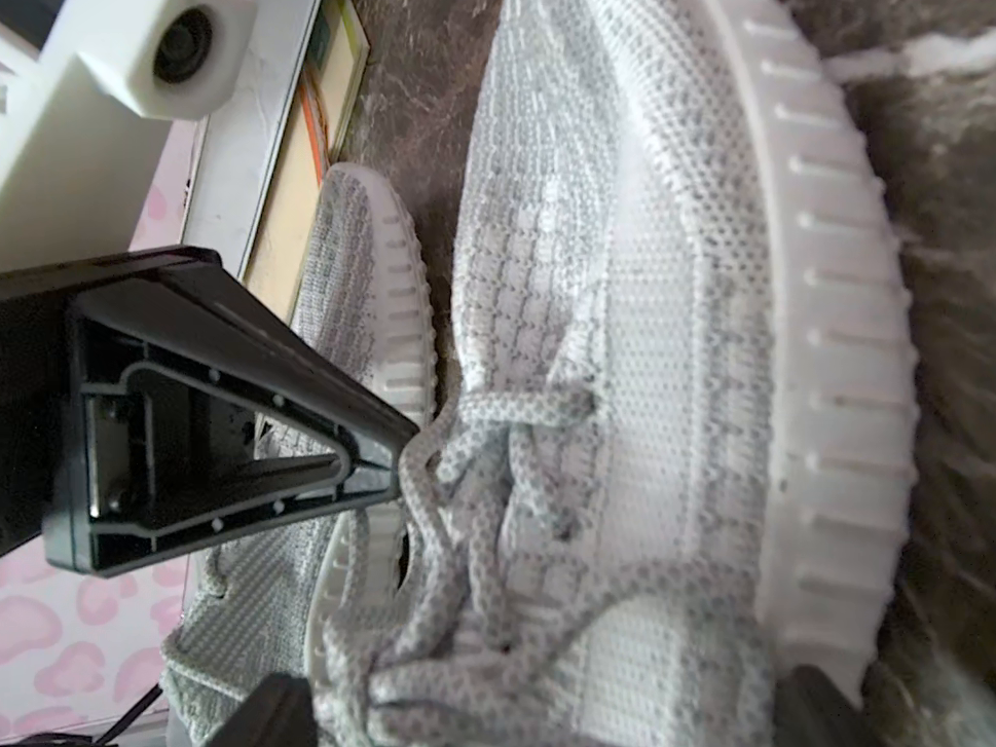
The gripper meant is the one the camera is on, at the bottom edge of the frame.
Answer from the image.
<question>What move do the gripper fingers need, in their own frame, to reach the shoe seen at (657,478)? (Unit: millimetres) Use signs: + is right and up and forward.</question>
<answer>18, 23, 18</answer>
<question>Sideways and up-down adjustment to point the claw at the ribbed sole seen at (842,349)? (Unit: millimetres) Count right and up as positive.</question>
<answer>42, 42</answer>
